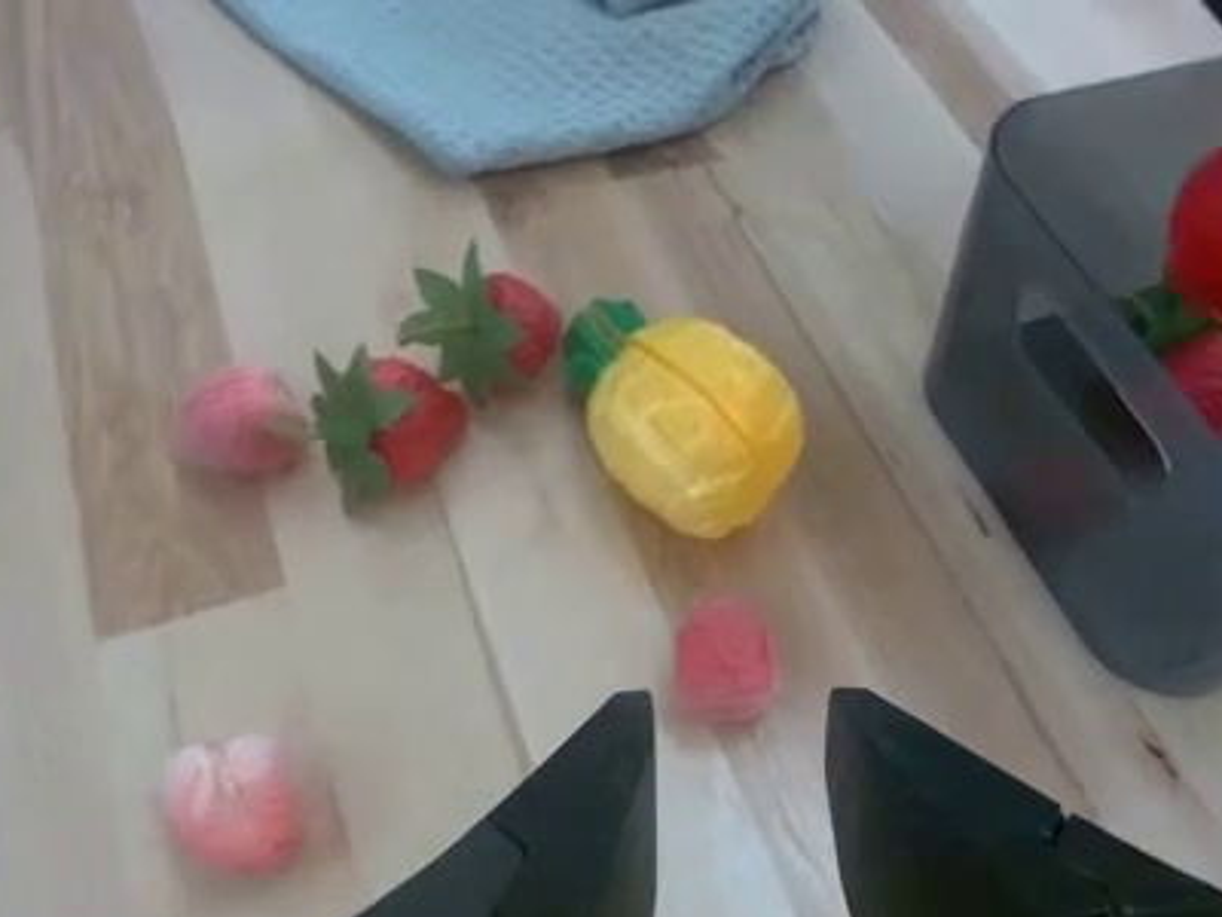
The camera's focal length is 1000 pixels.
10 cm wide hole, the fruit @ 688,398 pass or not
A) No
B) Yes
B) Yes
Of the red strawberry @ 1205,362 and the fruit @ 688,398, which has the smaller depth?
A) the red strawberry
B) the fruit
B) the fruit
